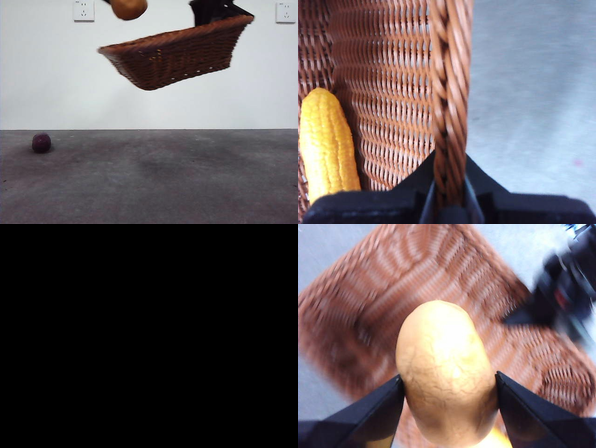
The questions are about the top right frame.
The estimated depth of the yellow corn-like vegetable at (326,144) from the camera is 0.19 m.
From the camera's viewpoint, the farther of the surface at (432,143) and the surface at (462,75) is the surface at (432,143).
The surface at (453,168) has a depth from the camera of 0.09 m.
